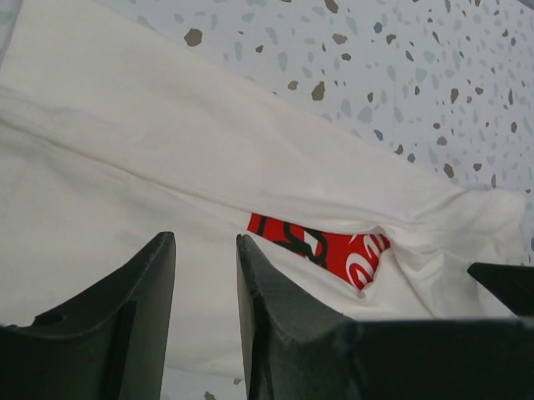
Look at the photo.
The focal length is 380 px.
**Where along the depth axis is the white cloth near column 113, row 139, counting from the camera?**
0.293m.

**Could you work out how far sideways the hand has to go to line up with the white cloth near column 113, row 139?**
Left 0.077m.

